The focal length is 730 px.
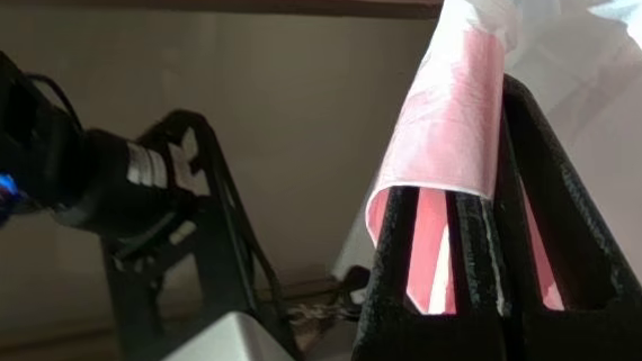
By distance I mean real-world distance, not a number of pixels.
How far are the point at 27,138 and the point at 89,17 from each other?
10.75 inches

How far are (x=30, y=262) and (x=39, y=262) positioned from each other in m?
0.012

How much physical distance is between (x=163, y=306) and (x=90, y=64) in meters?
0.340

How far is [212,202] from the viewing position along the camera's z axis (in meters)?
0.656

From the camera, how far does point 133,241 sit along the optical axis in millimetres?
669

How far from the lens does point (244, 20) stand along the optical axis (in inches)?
34.95

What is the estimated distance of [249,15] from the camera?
0.885 metres

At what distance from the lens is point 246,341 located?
567mm

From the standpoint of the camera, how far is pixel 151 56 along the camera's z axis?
2.889 feet

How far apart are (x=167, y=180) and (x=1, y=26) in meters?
0.280

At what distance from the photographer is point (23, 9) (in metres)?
0.766

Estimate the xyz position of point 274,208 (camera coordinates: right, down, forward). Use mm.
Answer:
(-71, 43, 1179)

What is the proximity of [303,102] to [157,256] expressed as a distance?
417 millimetres

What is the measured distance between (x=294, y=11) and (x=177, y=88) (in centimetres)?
19.9

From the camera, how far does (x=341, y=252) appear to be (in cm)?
134.0

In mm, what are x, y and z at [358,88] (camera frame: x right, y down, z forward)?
(55, -133, 1049)

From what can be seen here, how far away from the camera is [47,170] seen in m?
0.591

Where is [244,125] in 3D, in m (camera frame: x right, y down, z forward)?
(-0.103, -0.077, 1.024)
